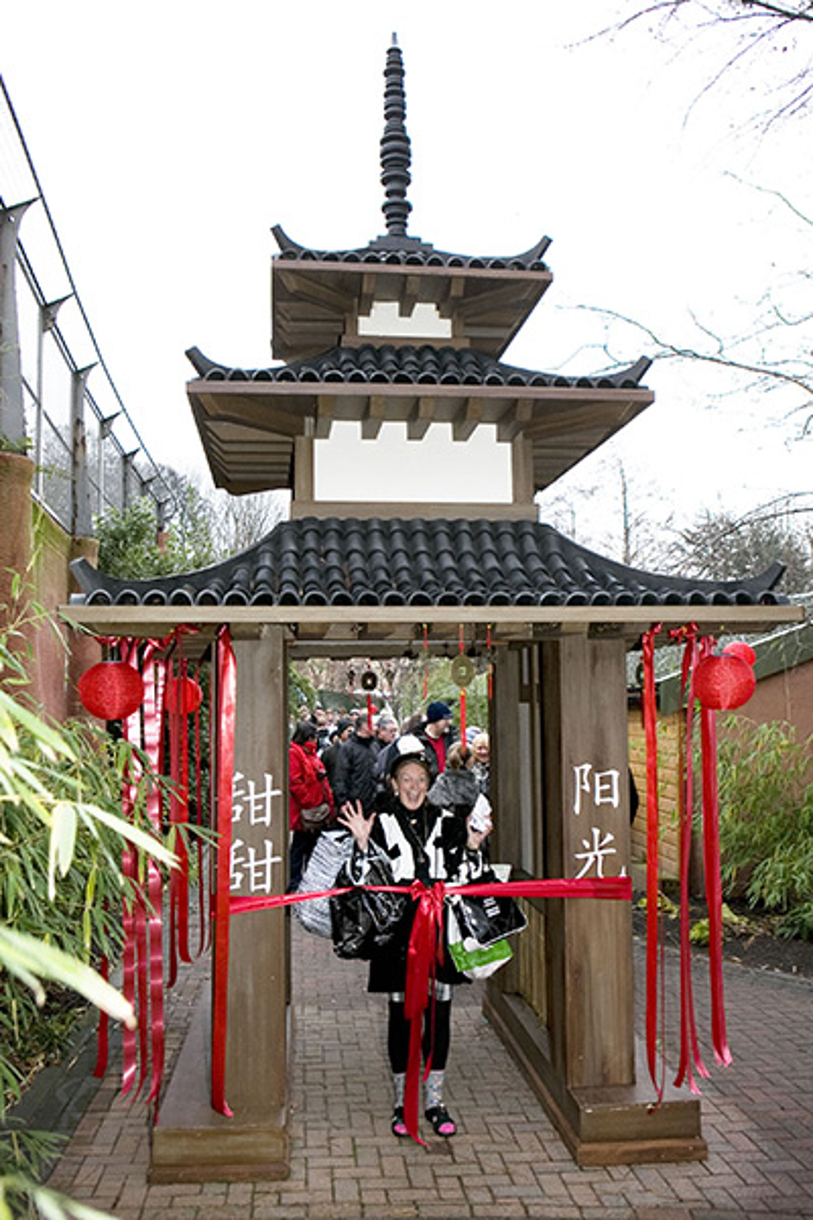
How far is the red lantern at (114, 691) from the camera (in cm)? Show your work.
Endpoints: (77, 691), (143, 691)
Actual size ≈ 28.7 cm
Apparent size = 143 − 77 = 66 px
Focal length ≈ 1010 px
Depth = focal length × actual size ÷ apparent size = 1010 × 28.7 ÷ 66 = 439.2 cm
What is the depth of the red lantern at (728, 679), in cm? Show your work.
Endpoints: (693, 683), (756, 683)
Actual size ≈ 27.8 cm
Apparent size = 756 − 693 = 63 px
Depth = focal length × actual size ÷ apparent size = 1010 × 27.8 ÷ 63 = 445.7 cm
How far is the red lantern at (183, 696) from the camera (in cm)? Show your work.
Endpoints: (183, 676), (183, 716)
Actual size ≈ 24.8 cm
Apparent size = 716 − 676 = 40 px
Depth = focal length × actual size ÷ apparent size = 1010 × 24.8 ÷ 40 = 626.2 cm
